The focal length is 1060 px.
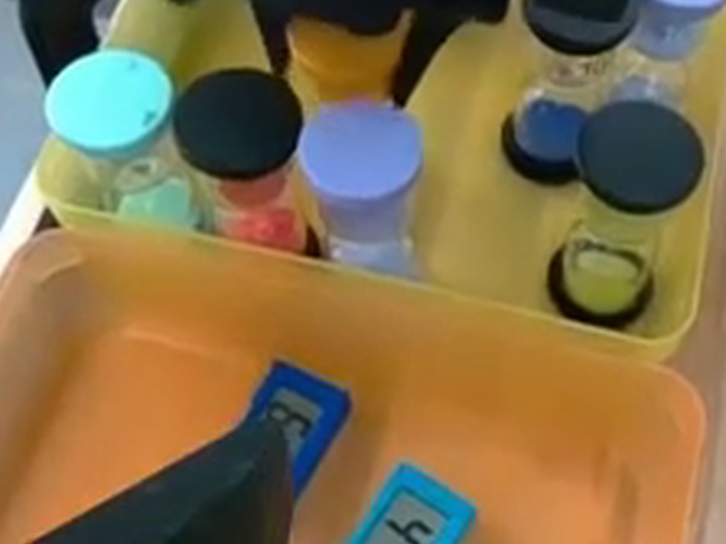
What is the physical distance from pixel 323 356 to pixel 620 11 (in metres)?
0.179

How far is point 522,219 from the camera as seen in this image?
47.7 cm

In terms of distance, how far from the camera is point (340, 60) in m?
0.393

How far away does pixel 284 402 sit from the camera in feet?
1.385

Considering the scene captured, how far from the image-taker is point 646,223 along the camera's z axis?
0.376 meters

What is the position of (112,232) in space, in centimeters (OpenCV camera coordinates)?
(-9.0, -1.4, 40.5)

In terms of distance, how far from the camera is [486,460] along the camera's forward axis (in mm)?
419

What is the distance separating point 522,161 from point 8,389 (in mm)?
237

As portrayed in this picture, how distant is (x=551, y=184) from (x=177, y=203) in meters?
0.173

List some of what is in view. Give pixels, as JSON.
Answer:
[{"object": "yellow tray", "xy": [672, 281]}]

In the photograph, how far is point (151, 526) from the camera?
8.2cm

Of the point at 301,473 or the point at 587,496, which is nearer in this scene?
the point at 301,473

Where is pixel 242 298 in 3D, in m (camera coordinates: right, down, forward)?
(-0.045, 0.010, 0.415)

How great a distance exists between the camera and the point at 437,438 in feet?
1.393

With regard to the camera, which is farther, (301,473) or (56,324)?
(56,324)

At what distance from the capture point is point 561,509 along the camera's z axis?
0.407 metres

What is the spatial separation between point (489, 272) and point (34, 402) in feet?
0.633
